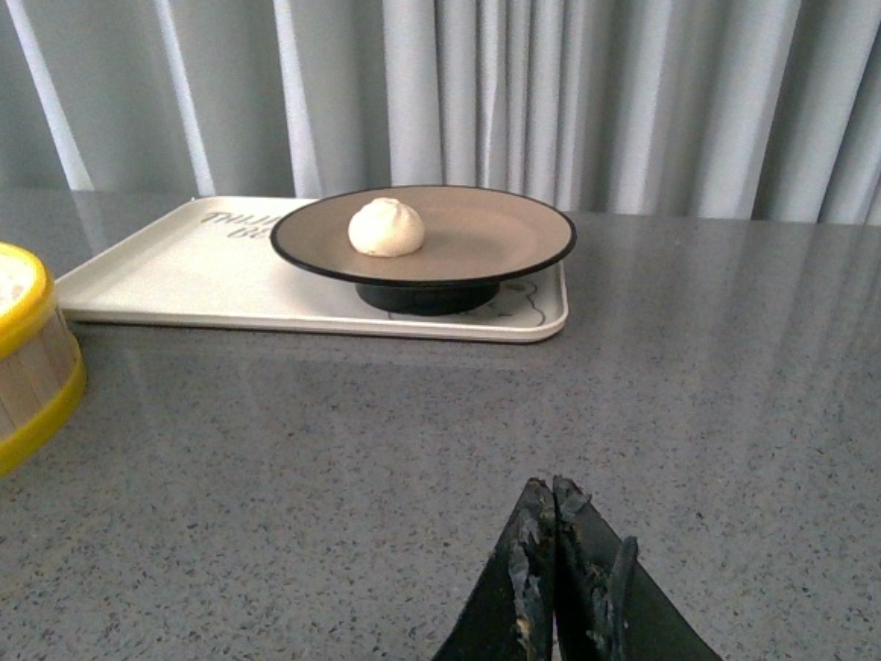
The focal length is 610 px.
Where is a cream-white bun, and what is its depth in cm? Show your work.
Location: (386, 228)
Edge pixels: (348, 227), (424, 227)
Apparent size = 424 − 348 = 76 px
Actual size ≈ 5.9 cm
Depth = focal length × actual size / apparent size = 610 × 5.9 / 76 = 47.4 cm
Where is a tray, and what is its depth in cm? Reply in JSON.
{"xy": [204, 266], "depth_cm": 51.5}
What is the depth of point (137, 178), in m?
0.73
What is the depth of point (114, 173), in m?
0.71
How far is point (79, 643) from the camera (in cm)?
21.5
